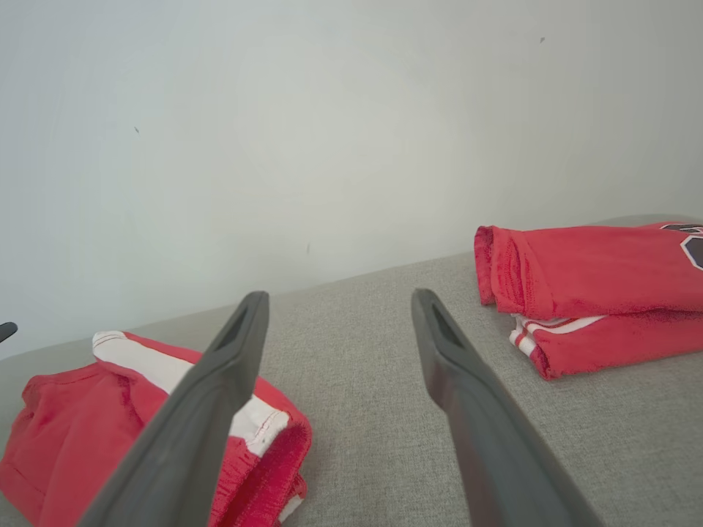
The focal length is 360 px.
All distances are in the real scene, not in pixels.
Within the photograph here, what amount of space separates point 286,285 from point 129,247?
0.276 meters

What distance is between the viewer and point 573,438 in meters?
0.183

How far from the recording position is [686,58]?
475mm

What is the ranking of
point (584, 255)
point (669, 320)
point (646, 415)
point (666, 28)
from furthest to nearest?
point (666, 28) > point (584, 255) > point (669, 320) > point (646, 415)

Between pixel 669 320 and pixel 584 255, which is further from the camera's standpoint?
pixel 584 255

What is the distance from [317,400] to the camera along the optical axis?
0.832ft

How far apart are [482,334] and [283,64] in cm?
44.7

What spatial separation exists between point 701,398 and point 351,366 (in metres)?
0.214

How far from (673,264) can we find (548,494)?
0.282 meters

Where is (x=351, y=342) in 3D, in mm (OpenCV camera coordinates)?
(0, 68, 306)

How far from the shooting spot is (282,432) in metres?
0.180

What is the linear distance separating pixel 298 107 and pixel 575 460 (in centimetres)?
51.5

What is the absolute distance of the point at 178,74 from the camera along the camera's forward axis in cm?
51.8

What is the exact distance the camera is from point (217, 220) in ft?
1.951

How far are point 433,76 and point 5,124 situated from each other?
25.65 inches

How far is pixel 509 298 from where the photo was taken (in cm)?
26.2

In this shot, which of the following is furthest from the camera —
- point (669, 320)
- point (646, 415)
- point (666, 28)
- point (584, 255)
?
point (666, 28)

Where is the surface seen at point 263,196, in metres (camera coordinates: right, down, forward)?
(-0.139, -0.106, 0.577)

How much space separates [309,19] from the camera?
1.599 ft

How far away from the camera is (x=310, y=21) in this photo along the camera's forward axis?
0.488 metres

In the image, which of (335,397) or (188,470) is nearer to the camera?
(188,470)

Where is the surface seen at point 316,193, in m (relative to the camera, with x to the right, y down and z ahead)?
(-0.054, -0.109, 0.571)

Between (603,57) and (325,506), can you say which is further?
(603,57)
